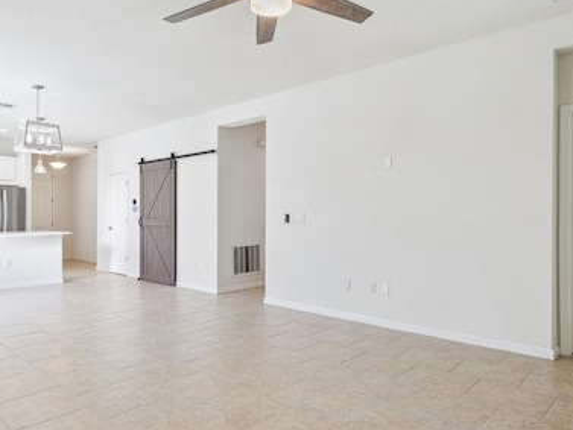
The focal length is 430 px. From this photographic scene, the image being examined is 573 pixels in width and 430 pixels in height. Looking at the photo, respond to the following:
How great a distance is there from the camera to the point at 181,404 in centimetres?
270

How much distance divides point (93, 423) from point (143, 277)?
5519 millimetres

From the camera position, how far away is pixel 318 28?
12.4 feet

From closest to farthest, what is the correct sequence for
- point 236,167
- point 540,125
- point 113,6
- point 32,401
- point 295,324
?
point 32,401 < point 113,6 < point 540,125 < point 295,324 < point 236,167

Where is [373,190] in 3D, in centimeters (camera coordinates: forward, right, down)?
(484, 92, -27)

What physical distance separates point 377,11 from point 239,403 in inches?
122

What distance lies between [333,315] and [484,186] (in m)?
2.16

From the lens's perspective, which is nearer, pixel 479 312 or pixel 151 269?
pixel 479 312

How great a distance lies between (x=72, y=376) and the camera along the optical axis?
10.1 ft

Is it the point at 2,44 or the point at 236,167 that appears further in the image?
the point at 236,167

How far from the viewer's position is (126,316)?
4.91 meters

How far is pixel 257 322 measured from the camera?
15.8 ft

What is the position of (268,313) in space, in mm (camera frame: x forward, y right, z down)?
(5257, -246, 1203)

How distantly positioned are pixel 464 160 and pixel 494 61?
2.98ft

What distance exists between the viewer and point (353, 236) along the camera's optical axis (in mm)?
4999

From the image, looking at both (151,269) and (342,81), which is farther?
(151,269)

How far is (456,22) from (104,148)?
7.34 metres

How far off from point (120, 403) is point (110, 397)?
0.13 metres

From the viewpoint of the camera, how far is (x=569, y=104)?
13.0 feet

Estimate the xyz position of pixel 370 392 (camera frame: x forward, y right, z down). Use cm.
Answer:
(303, 55, 122)

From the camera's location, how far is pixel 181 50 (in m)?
4.14

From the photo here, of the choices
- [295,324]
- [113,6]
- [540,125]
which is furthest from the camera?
[295,324]

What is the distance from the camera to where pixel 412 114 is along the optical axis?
4568mm
